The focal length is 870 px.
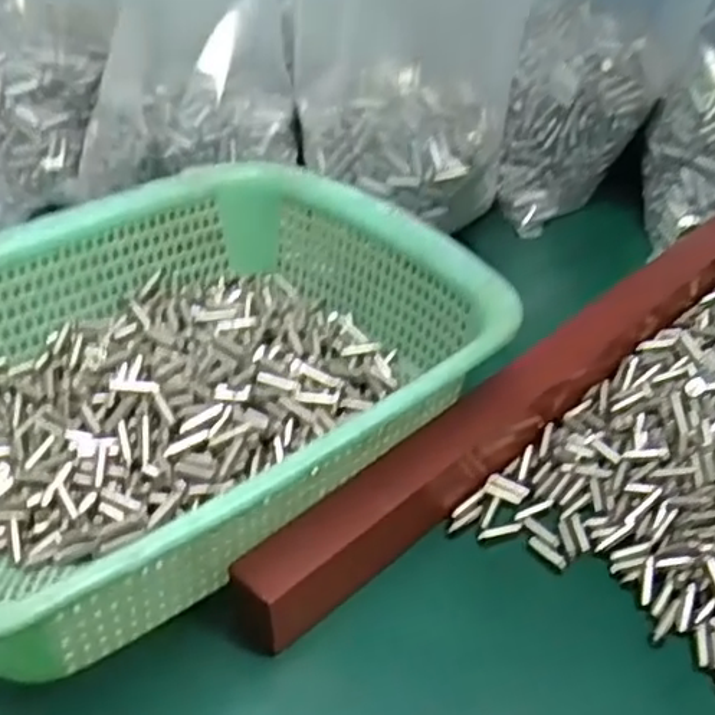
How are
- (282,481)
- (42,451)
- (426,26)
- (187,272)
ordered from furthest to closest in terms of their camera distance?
(426,26) → (187,272) → (42,451) → (282,481)

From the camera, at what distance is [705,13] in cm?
54.4

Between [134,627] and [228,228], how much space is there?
25.5cm

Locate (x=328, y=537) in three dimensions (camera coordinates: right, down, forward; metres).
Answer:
(-0.012, 0.074, 0.350)

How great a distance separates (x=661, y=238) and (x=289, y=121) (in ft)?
0.819

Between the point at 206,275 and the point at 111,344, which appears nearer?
the point at 111,344

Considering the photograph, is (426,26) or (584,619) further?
(426,26)

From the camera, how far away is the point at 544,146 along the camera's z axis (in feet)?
1.908

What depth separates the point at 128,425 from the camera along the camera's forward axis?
390 mm

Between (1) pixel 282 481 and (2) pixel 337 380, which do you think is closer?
(1) pixel 282 481

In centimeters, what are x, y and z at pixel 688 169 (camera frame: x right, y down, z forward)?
(21.1, -11.8, 56.0)

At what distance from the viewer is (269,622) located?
329 mm

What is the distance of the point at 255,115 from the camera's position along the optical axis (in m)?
0.550

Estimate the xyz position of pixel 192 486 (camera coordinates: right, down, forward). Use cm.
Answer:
(-7.0, 5.6, 36.9)

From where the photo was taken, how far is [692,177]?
0.559m

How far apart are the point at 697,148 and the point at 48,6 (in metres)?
0.428

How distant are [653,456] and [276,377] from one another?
0.618 ft

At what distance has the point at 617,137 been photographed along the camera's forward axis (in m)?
0.577

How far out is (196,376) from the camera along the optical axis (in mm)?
406

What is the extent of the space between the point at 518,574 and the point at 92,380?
0.706 feet

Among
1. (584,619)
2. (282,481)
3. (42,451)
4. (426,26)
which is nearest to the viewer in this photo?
(282,481)

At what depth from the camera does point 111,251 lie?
1.560 feet

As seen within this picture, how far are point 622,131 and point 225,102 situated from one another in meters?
0.250
